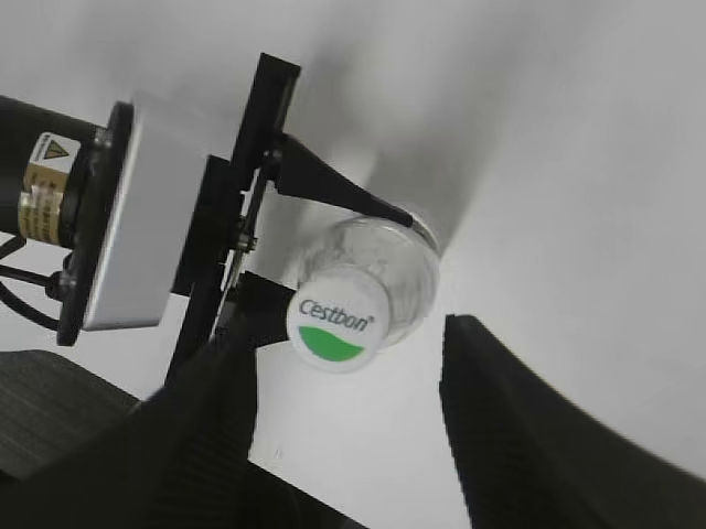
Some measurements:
### For this photo, is the point at (47,218) or the point at (494,21) closer to the camera?
The point at (47,218)

### What is the depth value of the cap at pixel (340,320), in cm? Round it. Say it as you would aloud.
Eighteen centimetres

### How far from the point at (494,21) is the cap at pixel (340,320), in cm? Round it. Say it as you would aloud.
Twenty-two centimetres

